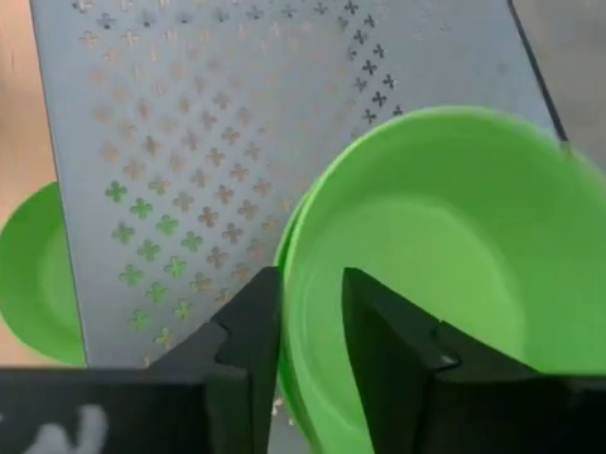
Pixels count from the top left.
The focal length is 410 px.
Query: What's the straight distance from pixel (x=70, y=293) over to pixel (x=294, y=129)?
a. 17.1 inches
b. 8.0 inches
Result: b
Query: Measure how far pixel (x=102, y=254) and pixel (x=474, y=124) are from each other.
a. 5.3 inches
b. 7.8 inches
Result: a
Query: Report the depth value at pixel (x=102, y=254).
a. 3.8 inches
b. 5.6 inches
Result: b
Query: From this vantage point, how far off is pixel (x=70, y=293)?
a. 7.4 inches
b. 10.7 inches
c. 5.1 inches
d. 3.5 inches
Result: b
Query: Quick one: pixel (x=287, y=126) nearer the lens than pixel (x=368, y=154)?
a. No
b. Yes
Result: a
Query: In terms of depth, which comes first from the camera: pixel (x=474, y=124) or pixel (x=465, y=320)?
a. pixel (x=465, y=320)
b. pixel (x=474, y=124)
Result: b
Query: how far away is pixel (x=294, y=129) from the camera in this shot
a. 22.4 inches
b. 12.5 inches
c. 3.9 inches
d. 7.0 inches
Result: d
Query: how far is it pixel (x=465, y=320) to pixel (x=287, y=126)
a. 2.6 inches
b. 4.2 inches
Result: b
